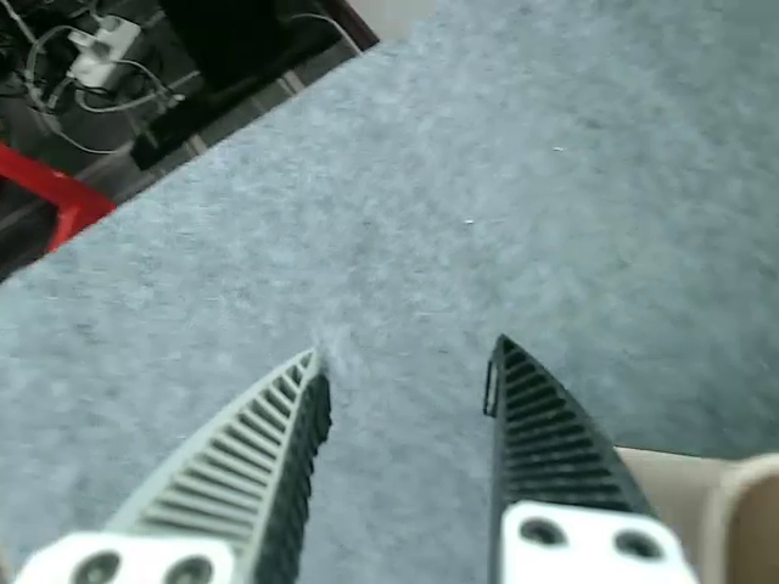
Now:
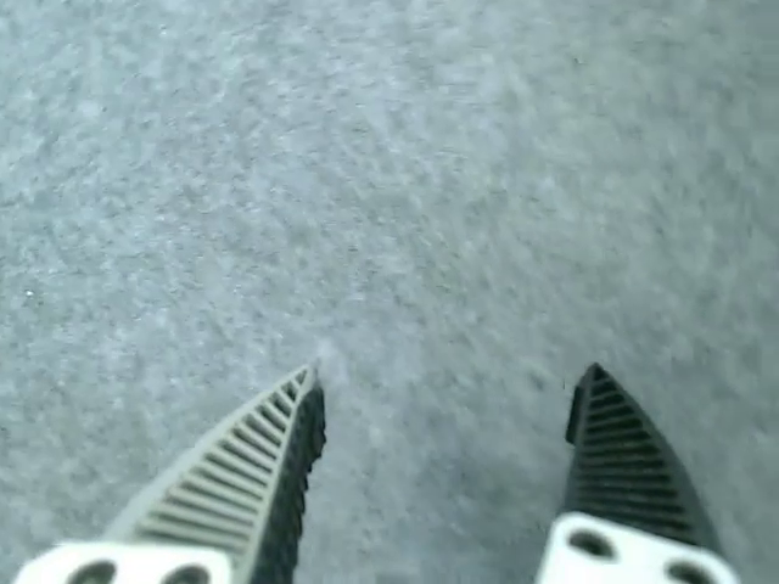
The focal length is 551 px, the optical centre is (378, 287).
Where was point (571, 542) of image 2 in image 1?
on the gripper
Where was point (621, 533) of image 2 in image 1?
on the gripper
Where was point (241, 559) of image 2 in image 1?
on the gripper
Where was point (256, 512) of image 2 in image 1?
on the gripper
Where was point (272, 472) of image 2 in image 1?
on the gripper
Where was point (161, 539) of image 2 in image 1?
on the gripper
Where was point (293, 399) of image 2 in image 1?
on the gripper
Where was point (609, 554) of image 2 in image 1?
on the gripper
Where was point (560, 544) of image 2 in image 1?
on the gripper
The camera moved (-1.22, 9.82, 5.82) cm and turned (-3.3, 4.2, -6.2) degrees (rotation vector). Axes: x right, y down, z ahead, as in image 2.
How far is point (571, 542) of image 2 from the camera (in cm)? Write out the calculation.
Match in image 1: it moves with the camera, so can't triangulate
Estimated depth ≈ 7.4 cm
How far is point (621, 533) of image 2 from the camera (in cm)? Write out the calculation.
Match in image 1: it moves with the camera, so can't triangulate
Estimated depth ≈ 7.3 cm
